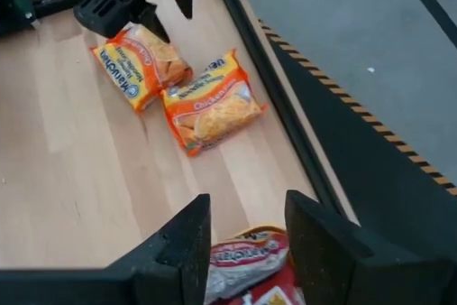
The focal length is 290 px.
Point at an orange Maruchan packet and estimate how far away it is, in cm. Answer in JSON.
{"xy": [212, 106], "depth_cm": 40.0}
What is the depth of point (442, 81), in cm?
135.9
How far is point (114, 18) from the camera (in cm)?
28.7
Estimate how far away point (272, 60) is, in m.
0.454
